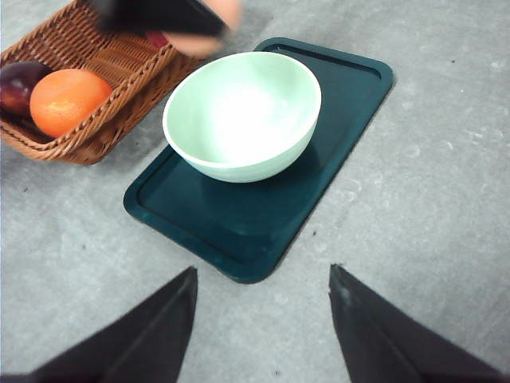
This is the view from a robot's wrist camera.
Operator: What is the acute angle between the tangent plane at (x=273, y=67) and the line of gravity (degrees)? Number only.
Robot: 29
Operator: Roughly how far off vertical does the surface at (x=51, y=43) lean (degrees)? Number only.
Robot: 3
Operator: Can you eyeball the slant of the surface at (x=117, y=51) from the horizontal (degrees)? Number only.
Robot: 2
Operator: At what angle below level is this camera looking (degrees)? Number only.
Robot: 56
